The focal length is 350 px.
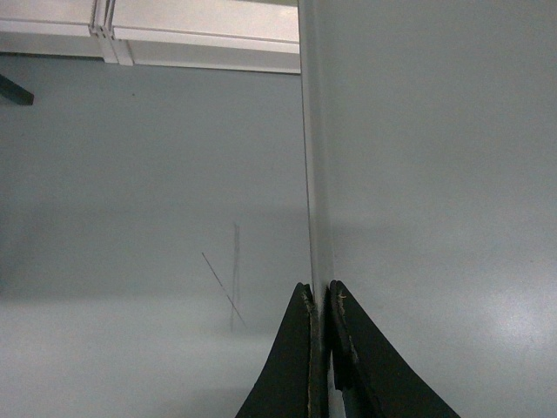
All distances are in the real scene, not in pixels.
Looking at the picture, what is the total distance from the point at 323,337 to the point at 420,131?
0.275 feet

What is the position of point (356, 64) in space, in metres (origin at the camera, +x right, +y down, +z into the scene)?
(0.025, -0.056, 0.129)

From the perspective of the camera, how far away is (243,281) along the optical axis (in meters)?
0.904

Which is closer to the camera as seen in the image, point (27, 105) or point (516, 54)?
point (516, 54)

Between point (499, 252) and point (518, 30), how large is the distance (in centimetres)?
9.6

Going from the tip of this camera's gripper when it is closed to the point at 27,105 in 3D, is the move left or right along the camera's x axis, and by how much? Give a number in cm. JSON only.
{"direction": "left", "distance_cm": 75.5}

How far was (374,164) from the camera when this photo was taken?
12.0 centimetres

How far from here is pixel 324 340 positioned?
0.083m

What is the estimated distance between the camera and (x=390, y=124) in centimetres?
12.6

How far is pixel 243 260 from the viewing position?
945 mm

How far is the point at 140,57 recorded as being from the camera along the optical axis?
1079mm

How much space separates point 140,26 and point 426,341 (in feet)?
3.749

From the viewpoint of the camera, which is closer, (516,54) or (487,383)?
(487,383)

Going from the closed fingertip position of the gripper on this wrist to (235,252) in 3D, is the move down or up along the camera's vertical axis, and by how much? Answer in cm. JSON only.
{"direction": "down", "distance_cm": 7.1}

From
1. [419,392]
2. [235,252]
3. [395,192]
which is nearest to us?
[419,392]

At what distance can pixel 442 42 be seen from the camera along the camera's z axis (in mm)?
136

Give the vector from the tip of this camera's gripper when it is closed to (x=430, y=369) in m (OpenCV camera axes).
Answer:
(0.033, 0.022, 0.002)

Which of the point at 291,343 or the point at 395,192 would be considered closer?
the point at 291,343

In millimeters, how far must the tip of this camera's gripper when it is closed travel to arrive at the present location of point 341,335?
21

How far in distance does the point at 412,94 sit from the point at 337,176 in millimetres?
45

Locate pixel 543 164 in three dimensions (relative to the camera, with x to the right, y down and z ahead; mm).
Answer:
(94, -20, 129)

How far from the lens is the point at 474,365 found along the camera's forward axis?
0.106 meters

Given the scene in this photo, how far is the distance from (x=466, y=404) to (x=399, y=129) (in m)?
0.091

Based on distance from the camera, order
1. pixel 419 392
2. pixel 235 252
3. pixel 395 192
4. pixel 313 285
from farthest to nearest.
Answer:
pixel 235 252, pixel 395 192, pixel 313 285, pixel 419 392

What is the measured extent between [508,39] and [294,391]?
0.514 feet

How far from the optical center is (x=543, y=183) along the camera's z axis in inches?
4.97

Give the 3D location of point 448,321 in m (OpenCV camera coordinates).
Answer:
(0.049, 0.032, 0.107)
